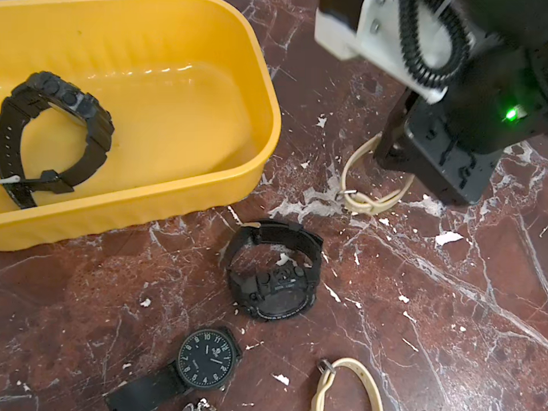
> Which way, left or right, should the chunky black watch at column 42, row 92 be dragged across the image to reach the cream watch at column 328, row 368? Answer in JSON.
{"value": "right"}
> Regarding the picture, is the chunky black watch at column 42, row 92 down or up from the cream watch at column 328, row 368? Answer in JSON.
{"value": "up"}
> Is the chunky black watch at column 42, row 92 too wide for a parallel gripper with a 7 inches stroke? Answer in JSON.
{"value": false}
